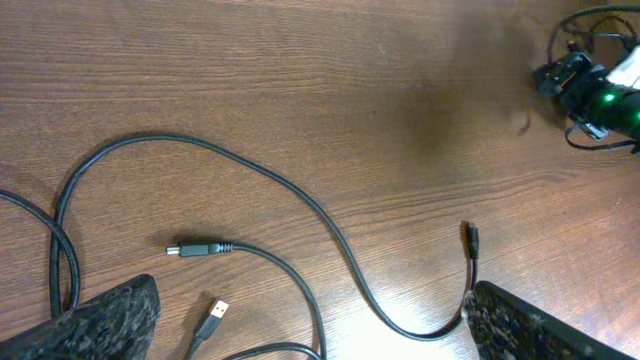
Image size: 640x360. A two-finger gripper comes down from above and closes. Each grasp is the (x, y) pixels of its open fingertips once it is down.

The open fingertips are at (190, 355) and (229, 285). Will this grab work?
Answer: Yes

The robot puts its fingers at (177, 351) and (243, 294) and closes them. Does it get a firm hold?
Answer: Yes

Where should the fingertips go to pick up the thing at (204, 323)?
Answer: [[193, 309], [229, 328]]

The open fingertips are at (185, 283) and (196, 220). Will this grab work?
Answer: Yes

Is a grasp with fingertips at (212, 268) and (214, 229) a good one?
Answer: Yes

